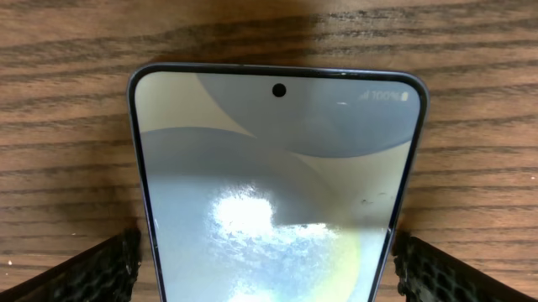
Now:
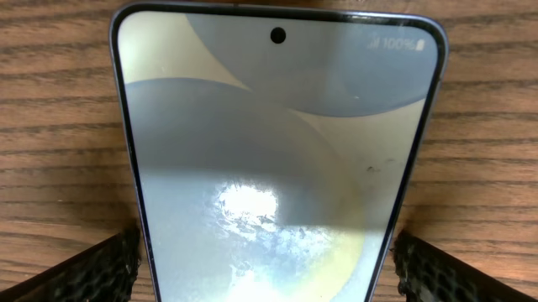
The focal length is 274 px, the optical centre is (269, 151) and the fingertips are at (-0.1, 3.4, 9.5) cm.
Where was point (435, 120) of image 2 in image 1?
[421, 154]
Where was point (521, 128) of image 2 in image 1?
[498, 160]
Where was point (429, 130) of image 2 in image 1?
[416, 163]
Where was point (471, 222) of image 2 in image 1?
[458, 243]
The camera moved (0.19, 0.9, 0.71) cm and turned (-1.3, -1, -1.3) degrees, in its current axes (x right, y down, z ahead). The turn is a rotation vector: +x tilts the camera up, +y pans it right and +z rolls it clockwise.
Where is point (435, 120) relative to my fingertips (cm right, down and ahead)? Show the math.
Same point in image 1: (421, 154)
Lens distortion: small
With the camera's turn undone = (421, 154) rotated by (1.3, 1, 1.3) degrees = (427, 151)
Shift in y = 151 - 120 = 31 px
Pixels from centre = 151 - 151 = 0 px
Depth = (focal length · move down - pixels from centre · move ahead) / shift = (274 · 0.9 - 0 · 0.71) / 31 = (246.6 - 0) / 31 = 246.6 / 31 = 8.0 cm
Right of the camera = (x - centre x) · depth / focal length = (435 - 269) · 8.0 / 274 = 4.8 cm
Down from the camera = (y - centre y) · depth / focal length = (120 - 151) · 8.0 / 274 = -0.9 cm
Offset = (right, down, depth) - fingertips = (4.8, -0.9, 8.0) - (-0.1, 3.4, 9.5) = (4.9, -4.3, -1.5) cm
Is that point where the fingertips would close? no
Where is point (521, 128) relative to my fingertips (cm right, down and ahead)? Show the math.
Same point in image 1: (498, 160)
Lens distortion: small
With the camera's turn undone = (498, 160) rotated by (1.3, 1, 1.3) degrees = (506, 159)
Shift in y = 159 - 128 = 31 px
Pixels from centre = 159 - 151 = 8 px
Depth = (focal length · move down - pixels from centre · move ahead) / shift = (274 · 0.9 - 8 · 0.71) / 31 = (246.6 - 5.68) / 31 = 240.92 / 31 = 7.8 cm
Right of the camera = (x - centre x) · depth / focal length = (521 - 269) · 7.8 / 274 = 7.2 cm
Down from the camera = (y - centre y) · depth / focal length = (128 - 151) · 7.8 / 274 = -0.7 cm
Offset = (right, down, depth) - fingertips = (7.2, -0.7, 7.8) - (-0.1, 3.4, 9.5) = (7.3, -4.1, -1.7) cm
Is that point where the fingertips would close? no
